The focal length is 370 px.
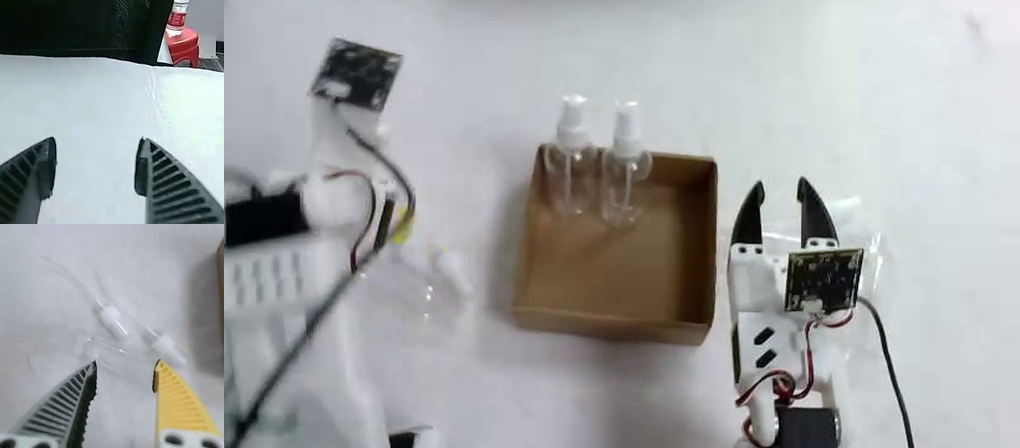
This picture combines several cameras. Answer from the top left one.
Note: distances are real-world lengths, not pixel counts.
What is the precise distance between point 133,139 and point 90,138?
0.141 ft

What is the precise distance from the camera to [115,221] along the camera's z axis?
28.8 cm

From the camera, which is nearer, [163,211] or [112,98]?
[163,211]

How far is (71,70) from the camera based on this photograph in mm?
467

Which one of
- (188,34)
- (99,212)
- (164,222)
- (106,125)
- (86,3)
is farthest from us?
(188,34)

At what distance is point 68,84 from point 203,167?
0.587ft

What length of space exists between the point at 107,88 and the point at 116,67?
58 millimetres

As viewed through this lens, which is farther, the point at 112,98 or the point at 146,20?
the point at 146,20

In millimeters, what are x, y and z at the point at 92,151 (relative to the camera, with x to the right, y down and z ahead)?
(-19, 37, 348)

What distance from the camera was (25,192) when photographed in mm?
107

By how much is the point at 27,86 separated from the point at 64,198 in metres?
0.17

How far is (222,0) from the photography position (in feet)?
6.85

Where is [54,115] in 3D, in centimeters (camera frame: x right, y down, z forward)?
(-5.9, 0.4, 38.4)

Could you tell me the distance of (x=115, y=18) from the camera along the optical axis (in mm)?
582

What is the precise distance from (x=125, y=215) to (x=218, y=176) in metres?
0.10

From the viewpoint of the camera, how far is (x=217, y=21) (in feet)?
7.07

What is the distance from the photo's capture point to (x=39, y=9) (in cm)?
56.9

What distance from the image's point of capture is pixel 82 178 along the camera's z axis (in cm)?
31.7

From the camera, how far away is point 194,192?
0.11 m

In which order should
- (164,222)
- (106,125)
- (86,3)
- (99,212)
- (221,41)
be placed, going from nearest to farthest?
(164,222) < (99,212) < (106,125) < (86,3) < (221,41)

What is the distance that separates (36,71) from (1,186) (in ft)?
1.18

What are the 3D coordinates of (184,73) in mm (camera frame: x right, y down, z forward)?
(96, -52, 510)

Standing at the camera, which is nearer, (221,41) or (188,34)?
(188,34)
